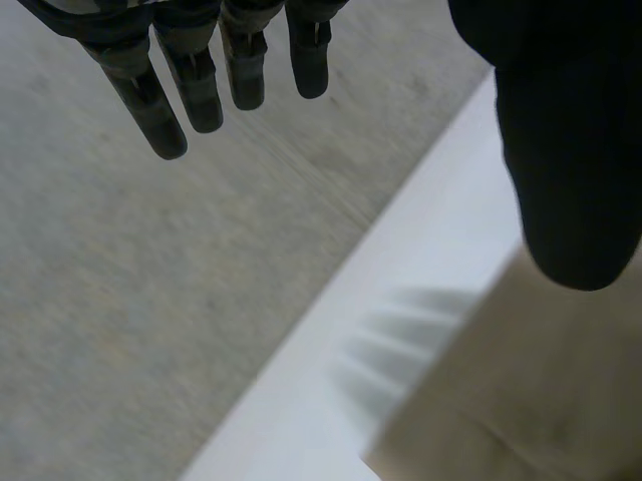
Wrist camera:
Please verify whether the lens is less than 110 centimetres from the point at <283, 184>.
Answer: Yes.
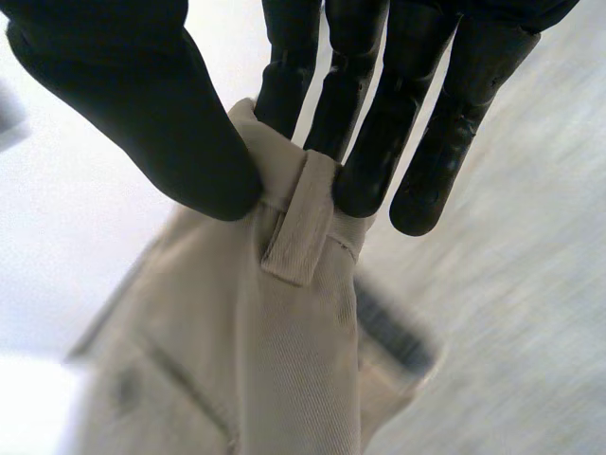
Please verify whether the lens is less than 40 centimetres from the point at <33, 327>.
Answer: No.
